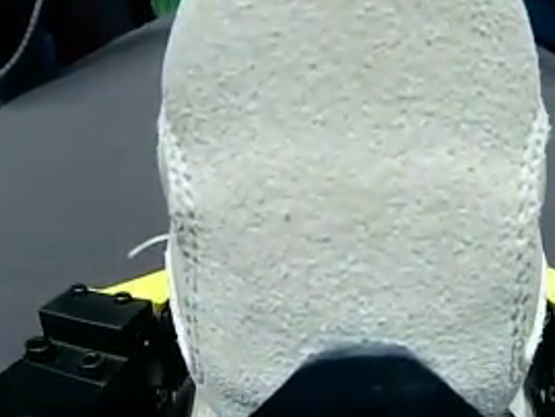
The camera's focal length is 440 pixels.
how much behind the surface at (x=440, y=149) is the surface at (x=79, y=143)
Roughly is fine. ~25 cm
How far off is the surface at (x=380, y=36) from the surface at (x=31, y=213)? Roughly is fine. ~23 cm
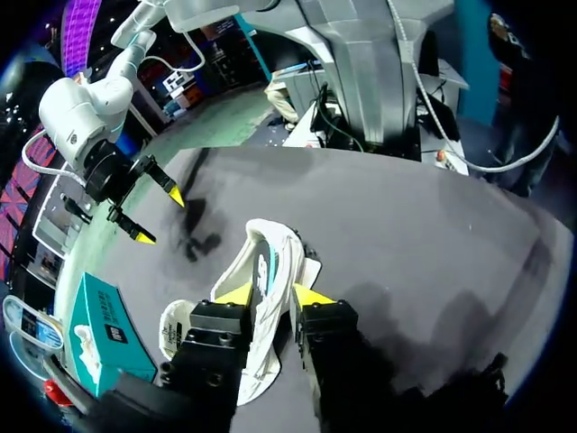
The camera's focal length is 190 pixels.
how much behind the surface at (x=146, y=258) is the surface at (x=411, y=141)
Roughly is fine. ~15 cm
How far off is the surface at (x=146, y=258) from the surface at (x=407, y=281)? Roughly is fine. ~62 cm
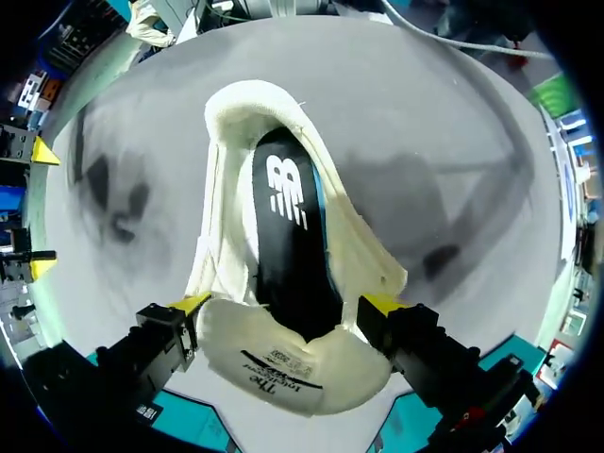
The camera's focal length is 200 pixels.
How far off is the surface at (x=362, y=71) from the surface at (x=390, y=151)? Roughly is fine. ~12 cm
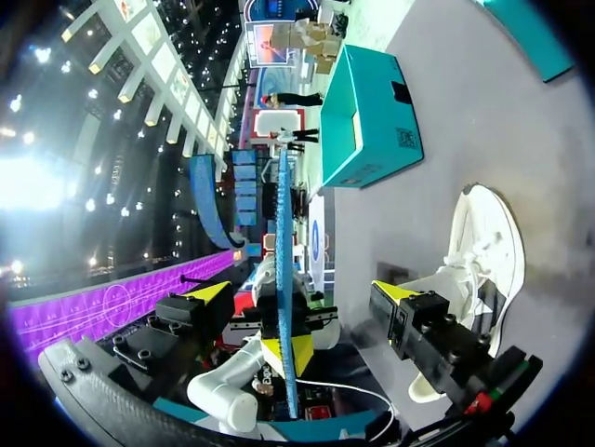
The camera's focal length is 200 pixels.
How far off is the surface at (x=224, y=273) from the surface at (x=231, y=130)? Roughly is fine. ~603 cm
